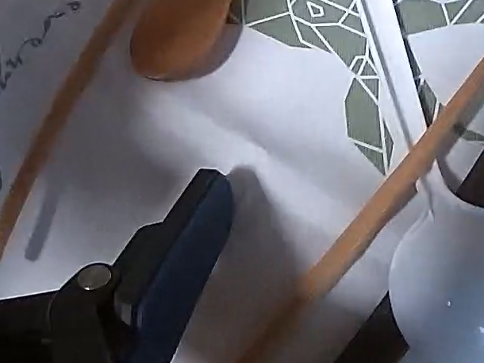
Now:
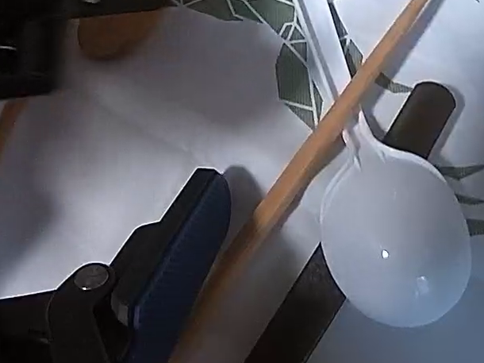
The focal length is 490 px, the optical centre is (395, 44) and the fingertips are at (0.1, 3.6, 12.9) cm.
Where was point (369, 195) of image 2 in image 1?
[438, 245]
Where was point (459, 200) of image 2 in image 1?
out of view
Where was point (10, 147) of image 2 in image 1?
[53, 161]
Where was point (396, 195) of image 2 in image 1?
[464, 246]
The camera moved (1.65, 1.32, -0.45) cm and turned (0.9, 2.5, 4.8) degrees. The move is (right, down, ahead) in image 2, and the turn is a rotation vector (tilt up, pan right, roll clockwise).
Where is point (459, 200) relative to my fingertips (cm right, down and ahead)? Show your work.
Match in image 1: out of view, so can't triangulate
Estimated depth ≈ 11.9 cm
Right of the camera ≈ 1.6 cm
Down from the camera ≈ 4.0 cm
Offset = (right, down, depth) − fingertips = (1.6, 4.0, 11.9) − (0.1, 3.6, 12.9) = (1.5, 0.4, -1.0) cm
Between the fingers? yes
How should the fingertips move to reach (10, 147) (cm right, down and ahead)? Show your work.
Match in image 1: (53, 161)
Lens distortion: too large to triangulate
Estimated depth ≈ 12.1 cm
Right of the camera ≈ -12.6 cm
Down from the camera ≈ 3.4 cm
Offset = (right, down, depth) − fingertips = (-12.6, 3.4, 12.1) − (0.1, 3.6, 12.9) = (-12.7, -0.2, -0.8) cm
Between the fingers? no
